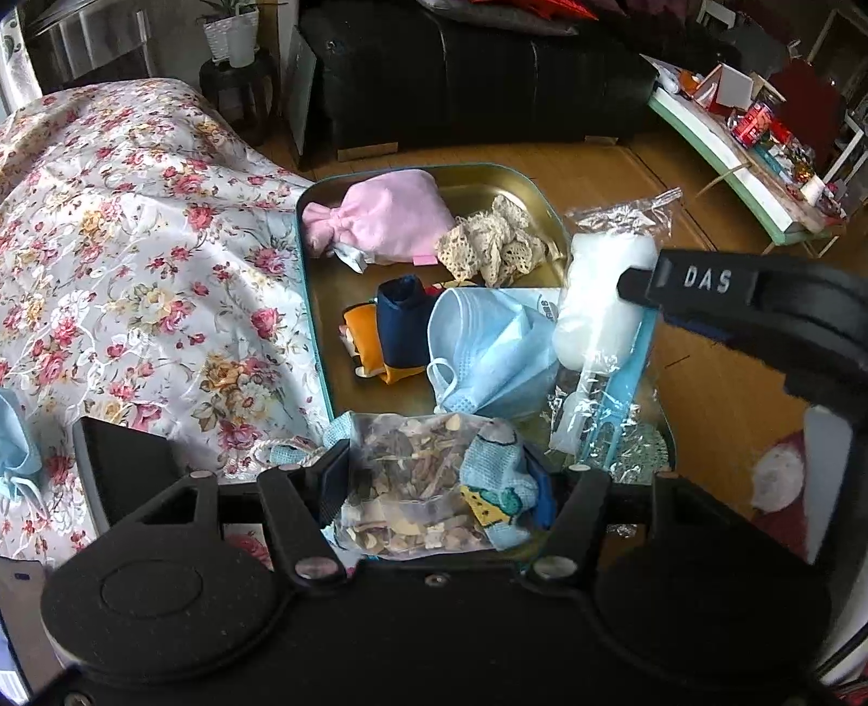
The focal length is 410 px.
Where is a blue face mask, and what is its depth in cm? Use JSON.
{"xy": [492, 364], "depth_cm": 18.7}
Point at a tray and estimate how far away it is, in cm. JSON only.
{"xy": [468, 187], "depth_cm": 32.9}
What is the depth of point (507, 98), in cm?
82.3
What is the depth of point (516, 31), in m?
0.685
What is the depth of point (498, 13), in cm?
62.5
